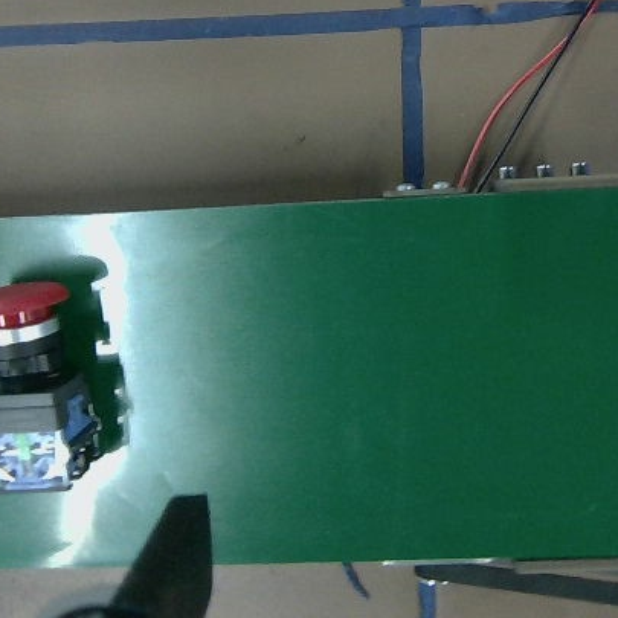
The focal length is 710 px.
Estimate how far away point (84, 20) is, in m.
0.354
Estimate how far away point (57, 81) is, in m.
0.357
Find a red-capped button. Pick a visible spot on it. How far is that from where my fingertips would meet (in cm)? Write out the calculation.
Where the fingertips would meet: pixel (421, 507), depth ~ 16.0 cm
Red-capped button: pixel (25, 304), depth ~ 28.0 cm
Ahead = object depth - fingertip depth = 28.0 - 16.0 = 12.0 cm
Right of the fingertips ~ -14.8 cm
Down from the fingertips ~ -3.7 cm
Straight-line distance = sqrt(ahead**2 + right**2 + down**2) = sqrt(12.0**2 + (-14.8)**2 + (-3.7)**2) = 19.4 cm
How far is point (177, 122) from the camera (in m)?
0.355
